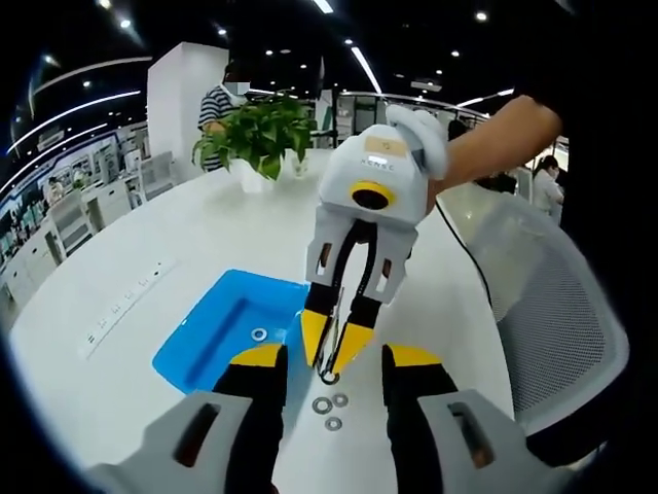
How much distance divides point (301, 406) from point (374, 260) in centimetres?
15.7

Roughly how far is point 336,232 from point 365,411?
17.4 centimetres

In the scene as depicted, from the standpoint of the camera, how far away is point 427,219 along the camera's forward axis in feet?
1.78

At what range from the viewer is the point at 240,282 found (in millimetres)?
265

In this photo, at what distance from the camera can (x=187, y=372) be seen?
0.17 m

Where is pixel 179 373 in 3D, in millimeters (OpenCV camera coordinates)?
(-166, 135, 160)

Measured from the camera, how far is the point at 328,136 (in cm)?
182.7

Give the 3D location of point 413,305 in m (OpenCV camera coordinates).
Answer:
(0.115, 0.082, 0.290)

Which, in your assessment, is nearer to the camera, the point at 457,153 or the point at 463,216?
the point at 457,153

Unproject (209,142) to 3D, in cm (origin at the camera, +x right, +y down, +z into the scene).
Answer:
(-36.7, -31.1, 51.2)

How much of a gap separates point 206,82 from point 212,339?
11.609 ft

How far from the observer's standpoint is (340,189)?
5.23 inches

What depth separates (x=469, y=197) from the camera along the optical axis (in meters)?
3.41

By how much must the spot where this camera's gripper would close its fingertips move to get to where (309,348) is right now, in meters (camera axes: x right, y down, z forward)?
(-0.022, 0.020, 0.040)

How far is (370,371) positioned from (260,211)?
0.48 metres

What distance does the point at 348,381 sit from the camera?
195 millimetres

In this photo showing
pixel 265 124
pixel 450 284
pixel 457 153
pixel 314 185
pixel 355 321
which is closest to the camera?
pixel 355 321

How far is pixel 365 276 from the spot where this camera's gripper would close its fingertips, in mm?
64

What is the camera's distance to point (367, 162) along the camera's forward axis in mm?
112

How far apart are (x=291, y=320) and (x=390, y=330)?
12.5 cm

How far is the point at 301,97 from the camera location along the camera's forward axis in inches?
172.43

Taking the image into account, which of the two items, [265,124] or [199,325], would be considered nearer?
[199,325]

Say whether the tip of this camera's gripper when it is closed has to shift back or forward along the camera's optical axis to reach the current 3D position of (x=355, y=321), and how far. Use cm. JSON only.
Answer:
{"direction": "forward", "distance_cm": 4.0}

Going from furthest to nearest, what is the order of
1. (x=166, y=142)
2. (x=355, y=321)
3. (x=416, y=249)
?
(x=166, y=142) > (x=416, y=249) > (x=355, y=321)

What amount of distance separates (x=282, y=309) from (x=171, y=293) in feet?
0.67

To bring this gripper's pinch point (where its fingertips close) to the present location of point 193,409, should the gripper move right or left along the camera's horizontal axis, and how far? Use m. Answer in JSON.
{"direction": "left", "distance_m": 0.048}

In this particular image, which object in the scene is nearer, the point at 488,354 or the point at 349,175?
the point at 349,175
